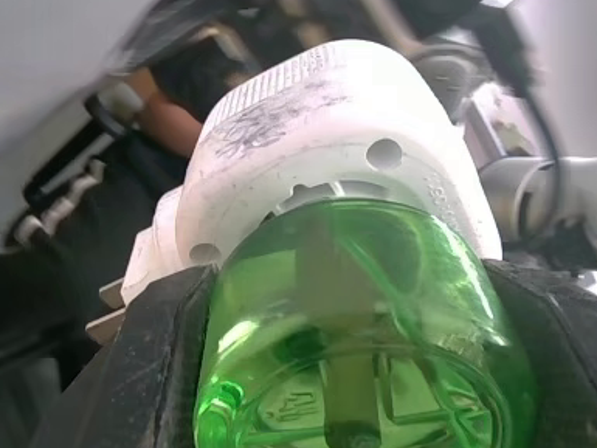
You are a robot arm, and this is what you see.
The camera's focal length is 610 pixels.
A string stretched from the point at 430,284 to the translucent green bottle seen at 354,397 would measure 17 millimetres.
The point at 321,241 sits 84 millimetres from the camera.
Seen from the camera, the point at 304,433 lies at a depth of 78 millimetres.
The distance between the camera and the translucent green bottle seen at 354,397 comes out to 75 millimetres.
